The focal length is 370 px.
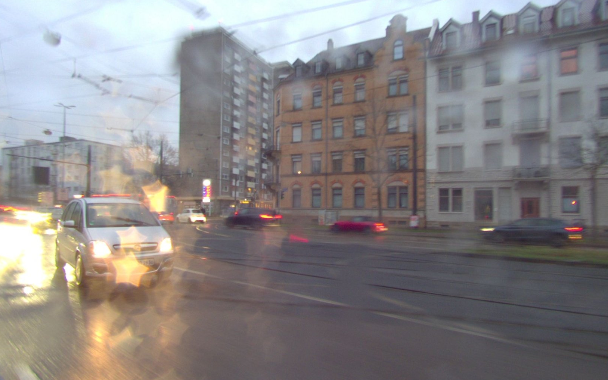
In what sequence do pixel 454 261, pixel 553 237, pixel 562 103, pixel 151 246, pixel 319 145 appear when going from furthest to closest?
pixel 319 145 > pixel 562 103 > pixel 553 237 > pixel 454 261 > pixel 151 246

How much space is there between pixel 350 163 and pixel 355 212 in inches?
187

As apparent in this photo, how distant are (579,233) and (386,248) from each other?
10559 millimetres

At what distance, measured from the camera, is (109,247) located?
7.08 meters

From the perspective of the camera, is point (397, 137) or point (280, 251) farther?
point (397, 137)

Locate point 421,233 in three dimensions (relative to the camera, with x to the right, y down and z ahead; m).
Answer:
(8.53, 3.08, 27.50)

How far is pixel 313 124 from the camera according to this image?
3951 centimetres

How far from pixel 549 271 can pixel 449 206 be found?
2451 cm

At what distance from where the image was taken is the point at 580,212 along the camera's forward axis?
94.7 feet

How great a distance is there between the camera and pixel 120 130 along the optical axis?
780 inches

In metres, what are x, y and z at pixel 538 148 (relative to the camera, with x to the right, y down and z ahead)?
(18.43, -3.16, 30.13)

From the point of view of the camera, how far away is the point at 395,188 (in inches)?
1386

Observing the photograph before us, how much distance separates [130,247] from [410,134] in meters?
31.1

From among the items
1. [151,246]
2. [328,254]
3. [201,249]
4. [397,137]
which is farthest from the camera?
[397,137]

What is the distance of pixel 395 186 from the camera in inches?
1378

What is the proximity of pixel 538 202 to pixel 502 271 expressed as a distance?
24738mm

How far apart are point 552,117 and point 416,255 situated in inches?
961

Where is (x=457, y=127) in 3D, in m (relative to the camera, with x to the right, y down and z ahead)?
(15.46, -6.08, 38.37)

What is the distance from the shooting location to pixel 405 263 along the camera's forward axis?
10644 mm

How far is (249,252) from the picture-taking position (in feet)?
40.8

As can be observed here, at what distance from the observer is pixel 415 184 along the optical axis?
3426 cm

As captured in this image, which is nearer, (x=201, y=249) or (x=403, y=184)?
(x=201, y=249)
